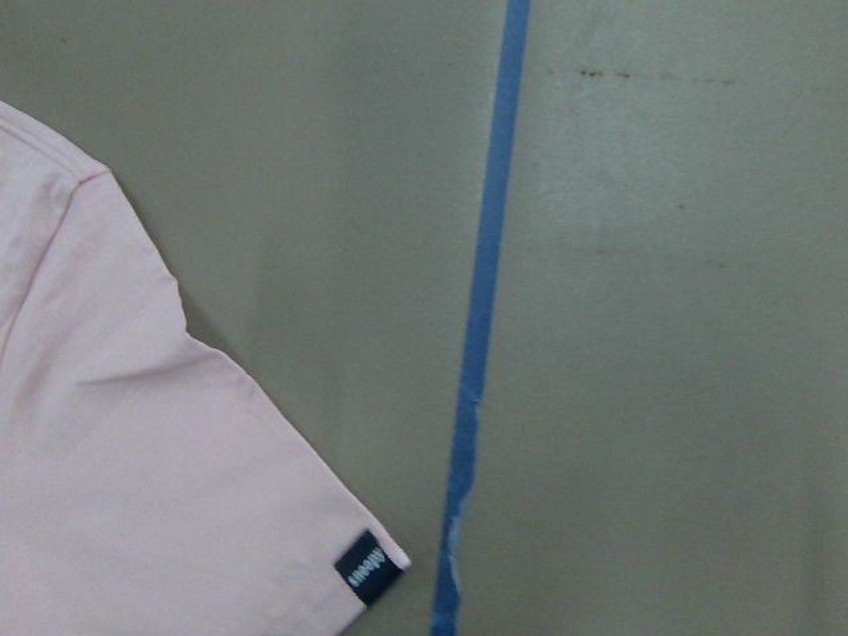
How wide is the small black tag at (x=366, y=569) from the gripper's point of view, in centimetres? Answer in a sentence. In reality, the small black tag at (x=366, y=569) is 2.0 cm wide.
